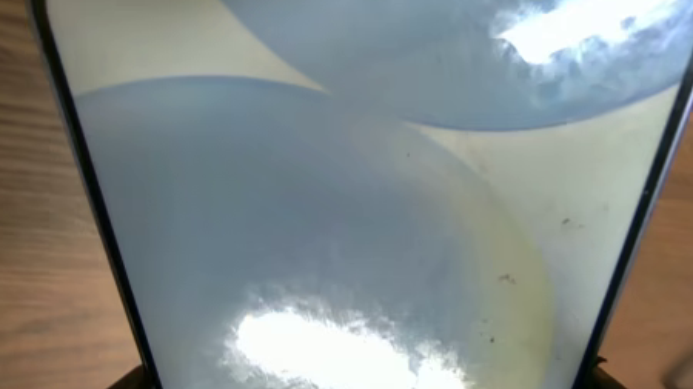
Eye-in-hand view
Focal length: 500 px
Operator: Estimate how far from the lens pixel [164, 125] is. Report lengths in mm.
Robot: I'd say 64 mm.
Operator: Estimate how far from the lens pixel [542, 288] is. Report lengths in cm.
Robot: Looks like 7.5 cm.
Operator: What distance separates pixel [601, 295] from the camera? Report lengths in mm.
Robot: 75 mm or so.
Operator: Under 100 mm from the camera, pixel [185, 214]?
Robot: yes
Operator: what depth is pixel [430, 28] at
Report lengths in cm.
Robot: Approximately 5.9 cm.
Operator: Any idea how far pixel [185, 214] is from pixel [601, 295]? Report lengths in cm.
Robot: They're about 6.3 cm apart.
